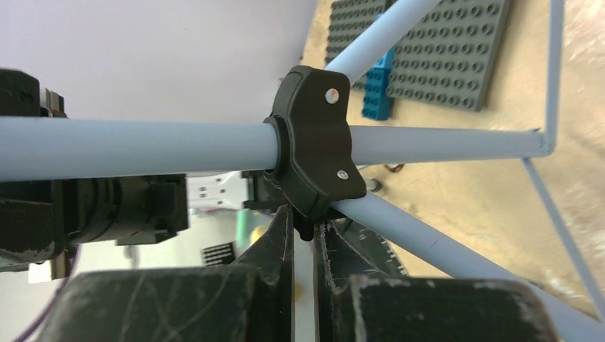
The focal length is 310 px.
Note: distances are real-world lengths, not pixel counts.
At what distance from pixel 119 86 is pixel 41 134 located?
1.921ft

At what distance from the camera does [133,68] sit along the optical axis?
1.862 ft

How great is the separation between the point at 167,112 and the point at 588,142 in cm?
67.0

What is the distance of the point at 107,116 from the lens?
605 mm

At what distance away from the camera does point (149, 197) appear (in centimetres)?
23.6

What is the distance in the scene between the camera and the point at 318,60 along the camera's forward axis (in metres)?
0.571

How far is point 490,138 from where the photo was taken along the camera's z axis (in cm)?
18.6

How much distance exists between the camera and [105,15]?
497mm

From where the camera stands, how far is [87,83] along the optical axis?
552 mm

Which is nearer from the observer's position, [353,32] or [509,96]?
[509,96]

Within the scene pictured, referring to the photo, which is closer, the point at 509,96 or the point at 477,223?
the point at 509,96

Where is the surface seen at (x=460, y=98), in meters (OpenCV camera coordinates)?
(0.148, -0.074, 0.298)

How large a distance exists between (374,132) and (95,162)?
0.367 feet

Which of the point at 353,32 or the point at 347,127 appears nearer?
the point at 347,127

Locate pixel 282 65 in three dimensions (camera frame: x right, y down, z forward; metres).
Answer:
(-0.056, -0.243, 0.686)

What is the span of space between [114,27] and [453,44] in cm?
52.7

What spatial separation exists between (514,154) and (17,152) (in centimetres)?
24.5

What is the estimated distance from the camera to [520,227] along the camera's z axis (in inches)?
10.84

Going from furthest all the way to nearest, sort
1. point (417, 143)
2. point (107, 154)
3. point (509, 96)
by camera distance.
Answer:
point (509, 96)
point (417, 143)
point (107, 154)

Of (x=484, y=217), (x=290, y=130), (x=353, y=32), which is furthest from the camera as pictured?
(x=353, y=32)

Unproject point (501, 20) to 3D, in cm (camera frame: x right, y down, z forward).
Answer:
(16.5, -13.3, 26.1)

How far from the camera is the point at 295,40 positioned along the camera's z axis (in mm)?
656
